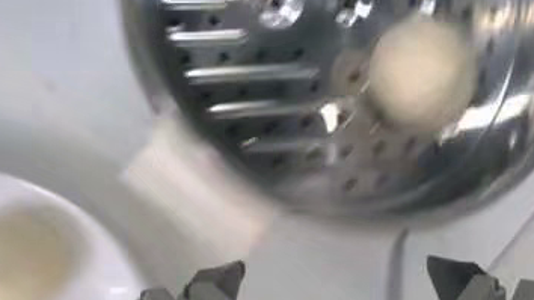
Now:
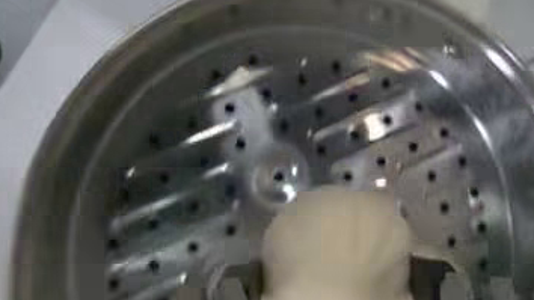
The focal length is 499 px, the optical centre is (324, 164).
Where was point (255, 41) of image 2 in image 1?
out of view
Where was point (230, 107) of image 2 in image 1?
out of view
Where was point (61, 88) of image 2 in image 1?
out of view
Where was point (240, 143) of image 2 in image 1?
out of view
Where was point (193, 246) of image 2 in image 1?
out of view
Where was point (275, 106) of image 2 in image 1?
out of view
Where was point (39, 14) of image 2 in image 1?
out of view
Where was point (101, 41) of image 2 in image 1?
out of view
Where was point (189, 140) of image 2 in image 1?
out of view
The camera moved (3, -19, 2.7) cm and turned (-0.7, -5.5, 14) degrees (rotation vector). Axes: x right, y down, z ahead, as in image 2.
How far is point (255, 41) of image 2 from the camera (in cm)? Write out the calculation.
Same point in image 1: out of view, so can't triangulate
Estimated depth ≈ 31.1 cm
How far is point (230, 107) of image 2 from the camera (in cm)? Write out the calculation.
Same point in image 1: out of view, so can't triangulate
Estimated depth ≈ 31.4 cm
